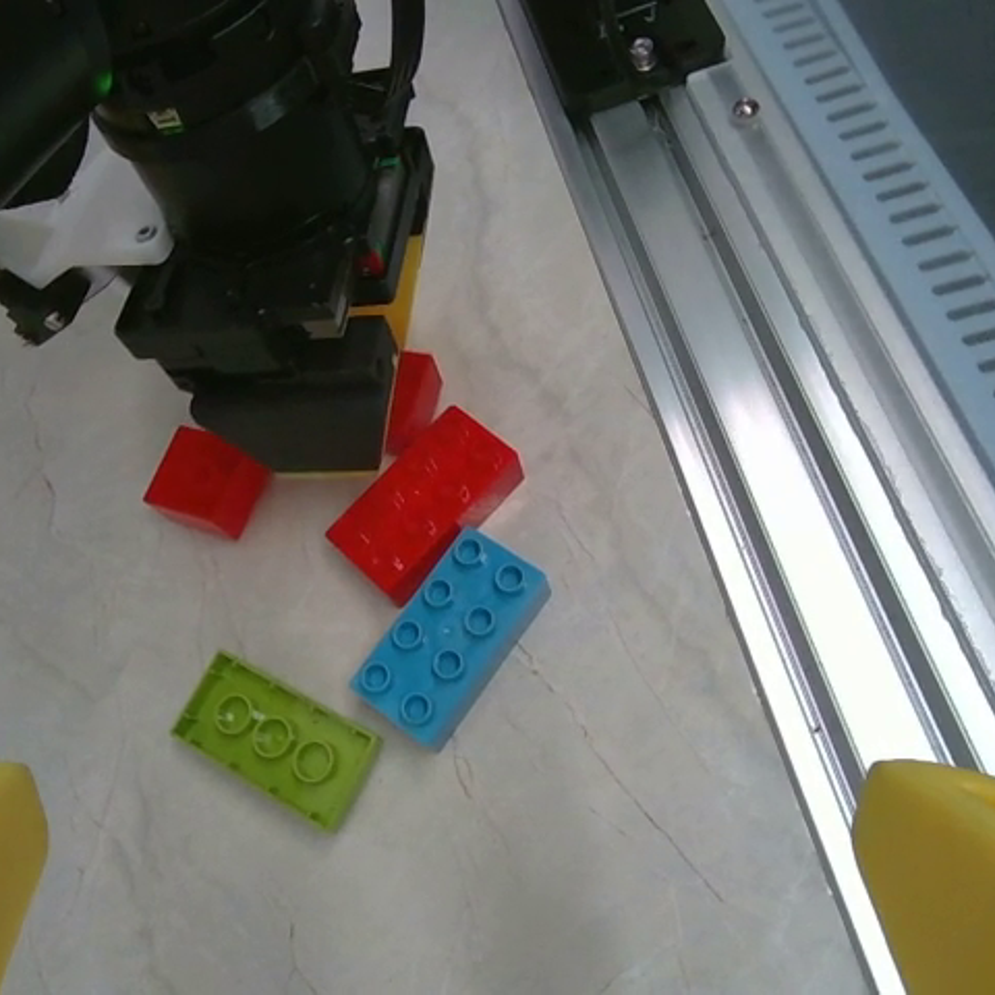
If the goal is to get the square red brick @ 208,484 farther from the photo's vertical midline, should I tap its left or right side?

right

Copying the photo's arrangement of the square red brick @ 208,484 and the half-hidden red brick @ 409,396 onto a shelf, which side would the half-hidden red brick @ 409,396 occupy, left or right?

right

